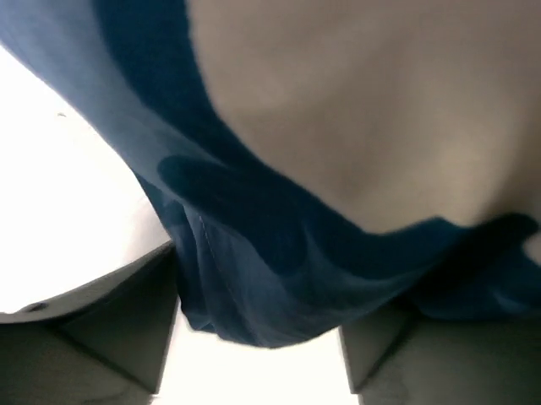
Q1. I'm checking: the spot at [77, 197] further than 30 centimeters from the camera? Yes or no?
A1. No.

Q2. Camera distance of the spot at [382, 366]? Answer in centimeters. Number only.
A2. 6

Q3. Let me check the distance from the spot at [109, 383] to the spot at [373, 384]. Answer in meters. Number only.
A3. 0.06

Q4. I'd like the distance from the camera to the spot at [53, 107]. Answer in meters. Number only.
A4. 0.17

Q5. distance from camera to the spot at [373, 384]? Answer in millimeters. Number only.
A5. 70

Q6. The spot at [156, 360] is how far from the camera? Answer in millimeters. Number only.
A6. 95

